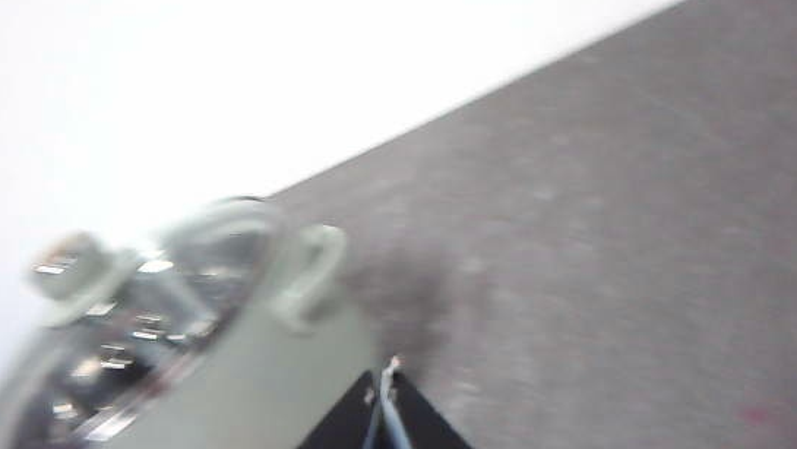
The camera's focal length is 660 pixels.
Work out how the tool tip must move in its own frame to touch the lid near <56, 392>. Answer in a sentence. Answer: It's 23.2 centimeters to the left, 18.8 centimeters down and 29.3 centimeters forward.
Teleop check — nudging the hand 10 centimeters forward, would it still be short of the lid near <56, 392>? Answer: yes
